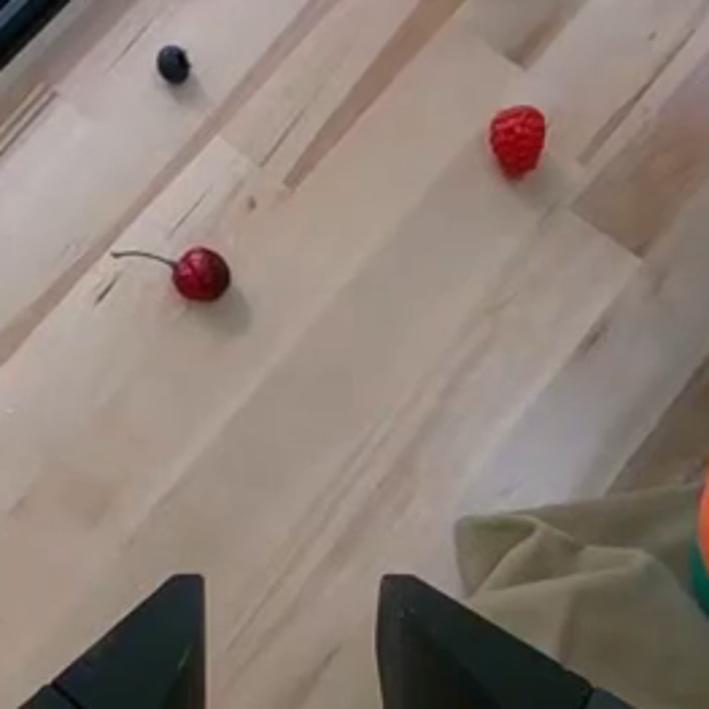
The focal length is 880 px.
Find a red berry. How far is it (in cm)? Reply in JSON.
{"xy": [518, 125], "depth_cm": 36.1}
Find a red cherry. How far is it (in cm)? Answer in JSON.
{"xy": [200, 270], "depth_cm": 35.2}
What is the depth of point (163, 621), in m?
0.090
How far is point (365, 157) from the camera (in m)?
0.378
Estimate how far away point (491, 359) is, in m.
0.358
